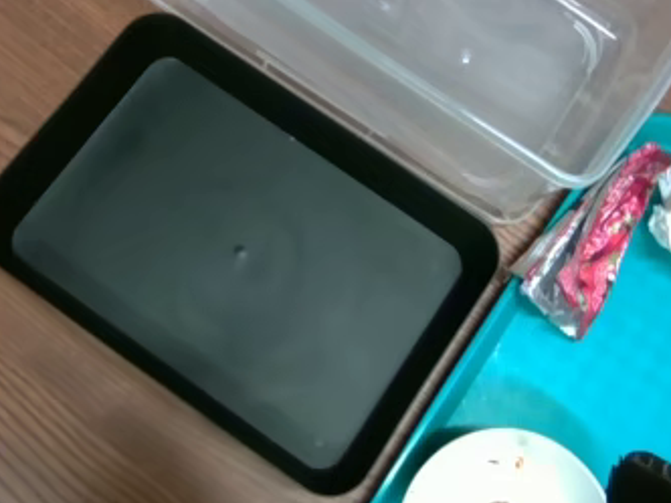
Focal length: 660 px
> If each half of the frame held a separate inventory, which half's inventory, right or left, would contain the red wrapper?
right
> In a horizontally flipped, selfie-style version of this photo, is the red wrapper on the right or left?
left
